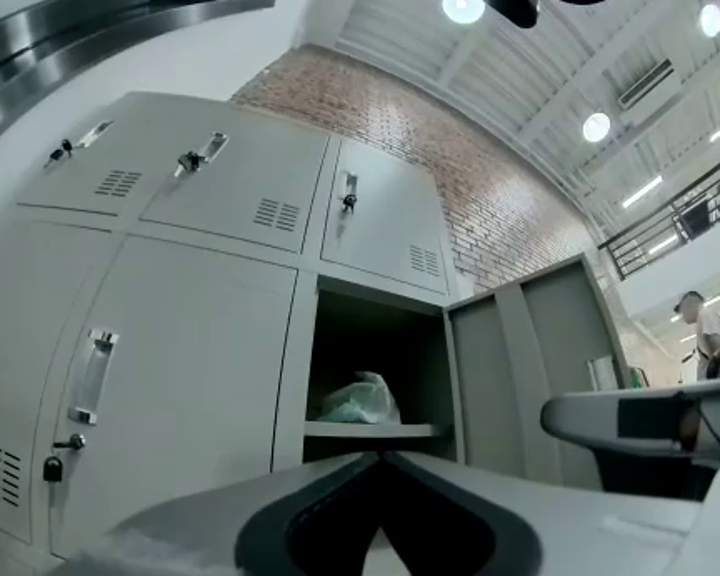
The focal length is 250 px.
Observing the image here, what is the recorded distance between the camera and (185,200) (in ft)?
1.162

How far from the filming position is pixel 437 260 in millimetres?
512

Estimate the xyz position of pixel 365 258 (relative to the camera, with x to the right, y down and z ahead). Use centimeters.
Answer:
(1.0, -5.0, 43.3)

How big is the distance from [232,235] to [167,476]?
32.2 centimetres

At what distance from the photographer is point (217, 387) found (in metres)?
0.248

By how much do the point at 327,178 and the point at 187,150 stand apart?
0.923 ft

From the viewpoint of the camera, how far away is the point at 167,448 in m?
0.194

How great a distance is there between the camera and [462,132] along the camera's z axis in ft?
8.297

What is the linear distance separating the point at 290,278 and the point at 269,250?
58mm

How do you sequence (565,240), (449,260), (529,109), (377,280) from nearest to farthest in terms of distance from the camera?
(377,280) → (449,260) → (565,240) → (529,109)

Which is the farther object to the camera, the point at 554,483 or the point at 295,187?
the point at 295,187

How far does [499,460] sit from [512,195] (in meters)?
2.531

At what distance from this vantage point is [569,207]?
3.388 metres

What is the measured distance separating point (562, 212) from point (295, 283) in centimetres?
405.8

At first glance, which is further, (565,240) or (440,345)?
(565,240)

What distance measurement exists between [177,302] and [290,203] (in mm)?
249

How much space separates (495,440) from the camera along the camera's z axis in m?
0.293

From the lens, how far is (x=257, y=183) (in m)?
0.428

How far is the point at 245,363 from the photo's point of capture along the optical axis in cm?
27.4

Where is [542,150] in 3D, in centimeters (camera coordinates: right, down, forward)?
(308.0, -246.1, 355.2)

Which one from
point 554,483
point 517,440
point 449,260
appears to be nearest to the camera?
point 554,483

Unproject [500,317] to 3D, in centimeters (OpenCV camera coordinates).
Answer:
(21.9, 4.2, 35.9)

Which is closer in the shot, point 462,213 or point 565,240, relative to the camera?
point 462,213
